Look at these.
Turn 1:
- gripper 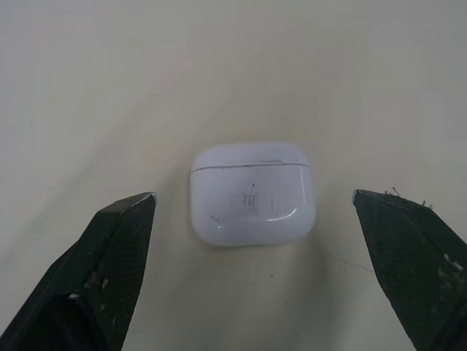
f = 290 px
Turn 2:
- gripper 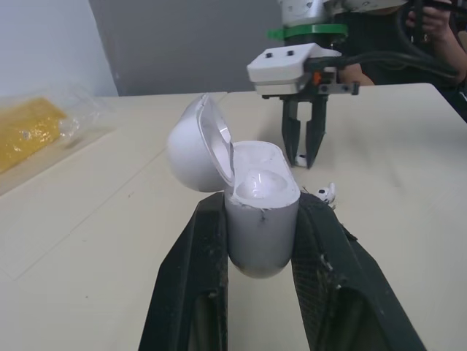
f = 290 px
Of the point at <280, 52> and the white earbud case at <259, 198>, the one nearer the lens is the white earbud case at <259, 198>.
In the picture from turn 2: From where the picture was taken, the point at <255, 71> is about 0.240 metres away.
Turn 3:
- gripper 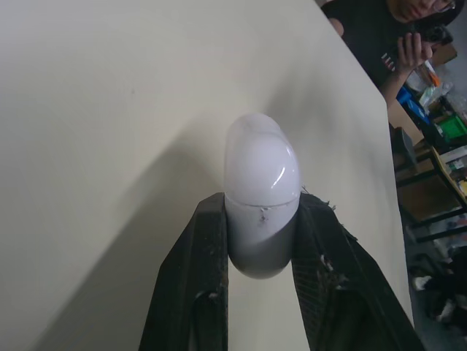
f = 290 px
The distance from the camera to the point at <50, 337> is 0.073 metres.
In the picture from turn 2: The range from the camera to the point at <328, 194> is 0.269 metres.
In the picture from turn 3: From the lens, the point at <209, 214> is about 0.071 metres away.
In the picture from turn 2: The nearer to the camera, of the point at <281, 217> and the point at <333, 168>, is the point at <281, 217>.
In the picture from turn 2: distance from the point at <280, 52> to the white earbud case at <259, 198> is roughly 0.205 metres
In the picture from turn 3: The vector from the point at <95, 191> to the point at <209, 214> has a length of 0.047 metres.
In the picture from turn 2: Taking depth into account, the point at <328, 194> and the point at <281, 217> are 0.209 metres apart.
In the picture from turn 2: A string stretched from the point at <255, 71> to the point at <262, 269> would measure 0.194 metres.
